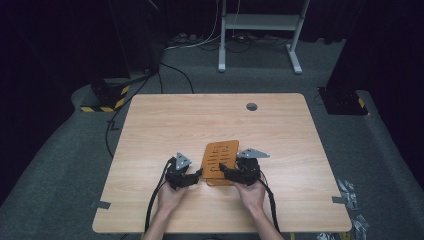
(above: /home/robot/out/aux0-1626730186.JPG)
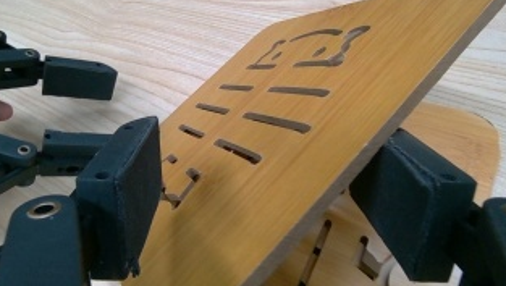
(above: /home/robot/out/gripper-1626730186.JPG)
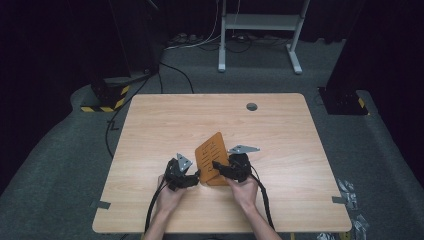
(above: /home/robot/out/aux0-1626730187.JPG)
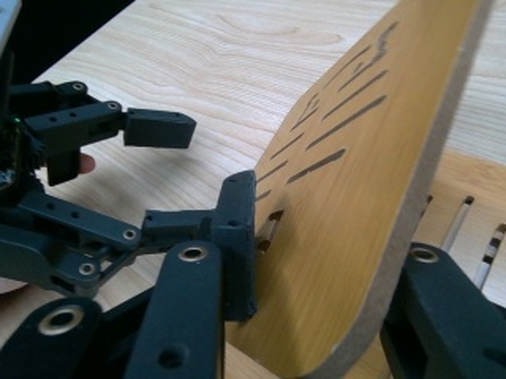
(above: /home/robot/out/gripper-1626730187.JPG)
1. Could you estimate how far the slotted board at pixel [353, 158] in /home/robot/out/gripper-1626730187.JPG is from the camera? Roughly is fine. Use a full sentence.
The slotted board at pixel [353, 158] in /home/robot/out/gripper-1626730187.JPG is at a depth of 8 centimetres.
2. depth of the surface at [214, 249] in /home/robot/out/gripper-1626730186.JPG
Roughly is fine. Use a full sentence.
In camera coordinates, the surface at [214, 249] in /home/robot/out/gripper-1626730186.JPG has a depth of 8 centimetres.
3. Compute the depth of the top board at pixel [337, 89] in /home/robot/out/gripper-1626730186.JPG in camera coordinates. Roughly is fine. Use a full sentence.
The distance from the camera to the top board at pixel [337, 89] in /home/robot/out/gripper-1626730186.JPG comes out to 10 centimetres.
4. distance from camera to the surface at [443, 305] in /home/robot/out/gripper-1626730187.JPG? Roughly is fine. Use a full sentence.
The picture puts the surface at [443, 305] in /home/robot/out/gripper-1626730187.JPG at a depth of 6 centimetres.
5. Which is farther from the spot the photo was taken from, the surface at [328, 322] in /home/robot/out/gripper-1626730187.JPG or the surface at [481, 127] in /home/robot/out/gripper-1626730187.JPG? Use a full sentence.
Of the pair the surface at [328, 322] in /home/robot/out/gripper-1626730187.JPG and the surface at [481, 127] in /home/robot/out/gripper-1626730187.JPG, the one farther out is the surface at [481, 127] in /home/robot/out/gripper-1626730187.JPG.
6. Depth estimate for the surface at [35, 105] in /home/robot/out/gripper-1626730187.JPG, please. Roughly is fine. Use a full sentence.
The z-distance from the camera to the surface at [35, 105] in /home/robot/out/gripper-1626730187.JPG is 18 centimetres.
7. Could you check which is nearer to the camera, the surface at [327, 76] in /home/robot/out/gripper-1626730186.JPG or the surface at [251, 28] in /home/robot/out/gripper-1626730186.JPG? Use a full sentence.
Between the surface at [327, 76] in /home/robot/out/gripper-1626730186.JPG and the surface at [251, 28] in /home/robot/out/gripper-1626730186.JPG, the one closer to the camera is the surface at [327, 76] in /home/robot/out/gripper-1626730186.JPG.
